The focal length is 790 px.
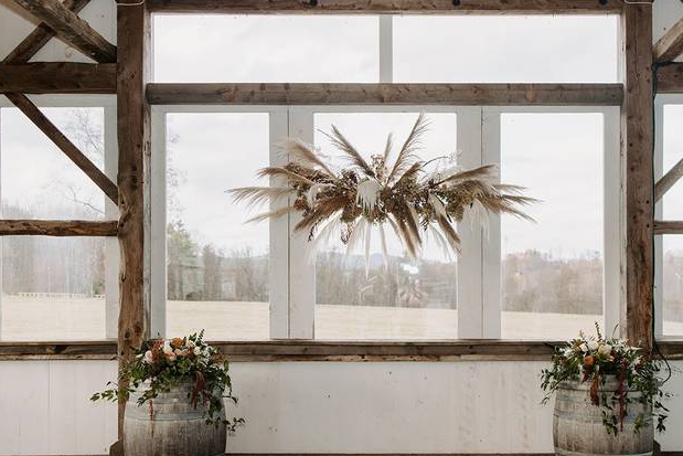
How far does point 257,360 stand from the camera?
19.1 ft

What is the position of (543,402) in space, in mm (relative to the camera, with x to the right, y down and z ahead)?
(1415, 1219, 5523)

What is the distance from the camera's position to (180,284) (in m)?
5.99

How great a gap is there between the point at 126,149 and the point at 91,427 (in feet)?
6.72

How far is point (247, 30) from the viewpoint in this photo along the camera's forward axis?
5.97 meters

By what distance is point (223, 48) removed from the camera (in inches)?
235

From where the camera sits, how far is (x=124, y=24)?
569 cm

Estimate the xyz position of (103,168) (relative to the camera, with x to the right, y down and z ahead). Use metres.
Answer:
(-1.79, -0.45, 5.96)

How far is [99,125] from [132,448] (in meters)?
2.39

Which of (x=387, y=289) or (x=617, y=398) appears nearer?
(x=617, y=398)

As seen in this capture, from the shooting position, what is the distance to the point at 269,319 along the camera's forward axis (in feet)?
19.5

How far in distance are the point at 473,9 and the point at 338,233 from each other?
197 cm

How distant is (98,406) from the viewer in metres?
5.86

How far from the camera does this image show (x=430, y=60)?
19.5ft

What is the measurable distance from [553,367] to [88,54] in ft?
13.1

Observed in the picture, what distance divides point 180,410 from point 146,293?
3.37 ft

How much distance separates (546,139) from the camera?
5.89 metres

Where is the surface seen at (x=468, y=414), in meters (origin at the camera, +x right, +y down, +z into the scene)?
(0.93, 1.36, 5.77)

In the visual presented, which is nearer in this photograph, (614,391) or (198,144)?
(614,391)

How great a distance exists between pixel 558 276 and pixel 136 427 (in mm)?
3185
